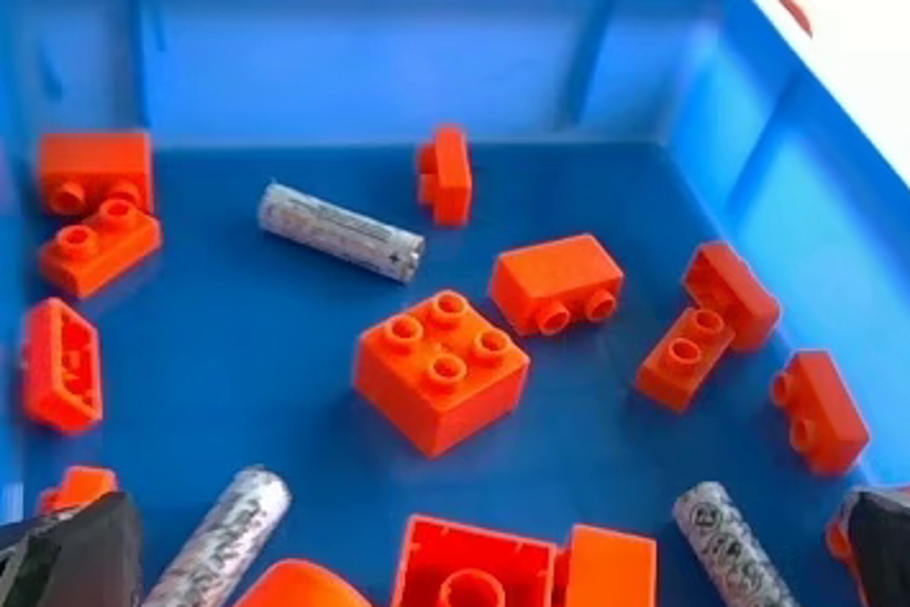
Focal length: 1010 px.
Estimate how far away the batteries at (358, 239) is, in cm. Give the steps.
Actual size: about 4.7 cm
Endpoints: (260, 204), (419, 262)
Apparent size = sqrt((419 - 260)^2 + (262 - 204)^2) = 169 px
Distance = focal length * actual size / apparent size = 1010 * 4.7 / 169 = 28.1 cm
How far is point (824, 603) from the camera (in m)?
0.228
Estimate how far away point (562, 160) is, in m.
0.328
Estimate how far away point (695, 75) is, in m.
0.321
